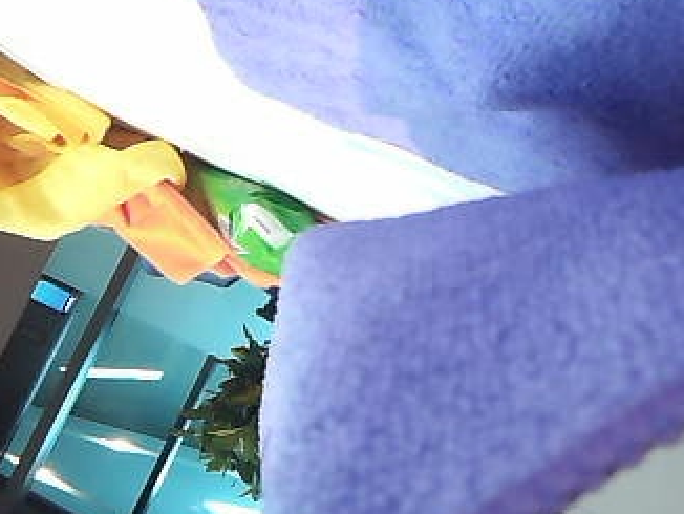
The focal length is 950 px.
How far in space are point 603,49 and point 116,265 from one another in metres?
3.78

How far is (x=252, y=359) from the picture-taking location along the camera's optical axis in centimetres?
106.6

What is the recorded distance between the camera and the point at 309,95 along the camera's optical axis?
1.062 feet

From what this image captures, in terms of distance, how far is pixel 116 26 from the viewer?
1.383ft

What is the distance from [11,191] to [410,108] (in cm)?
66.4

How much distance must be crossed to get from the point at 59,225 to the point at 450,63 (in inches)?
28.12

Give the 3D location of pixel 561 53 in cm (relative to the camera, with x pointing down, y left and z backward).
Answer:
(-3.8, -4.1, -17.4)

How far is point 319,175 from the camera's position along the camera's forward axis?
608mm

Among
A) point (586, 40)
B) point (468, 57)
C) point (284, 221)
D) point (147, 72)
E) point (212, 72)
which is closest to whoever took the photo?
point (586, 40)

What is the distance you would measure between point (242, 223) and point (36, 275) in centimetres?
50.5

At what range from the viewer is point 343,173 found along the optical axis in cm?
55.2

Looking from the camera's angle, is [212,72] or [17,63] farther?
[17,63]

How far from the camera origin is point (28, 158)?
2.889ft

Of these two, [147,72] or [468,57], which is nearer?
[468,57]

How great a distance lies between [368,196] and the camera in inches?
23.33

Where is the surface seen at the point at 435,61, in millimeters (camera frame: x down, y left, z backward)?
(-45, -21, -215)

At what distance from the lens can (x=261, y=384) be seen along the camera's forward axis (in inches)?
41.42

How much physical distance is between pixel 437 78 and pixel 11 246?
985 millimetres

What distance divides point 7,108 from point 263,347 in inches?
15.81

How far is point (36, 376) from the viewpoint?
5025 millimetres

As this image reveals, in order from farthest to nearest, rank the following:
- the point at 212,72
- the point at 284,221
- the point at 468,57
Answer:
the point at 284,221, the point at 212,72, the point at 468,57

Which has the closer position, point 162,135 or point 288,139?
point 288,139

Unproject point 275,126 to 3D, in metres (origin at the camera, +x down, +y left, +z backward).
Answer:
(-0.068, 0.035, -0.496)
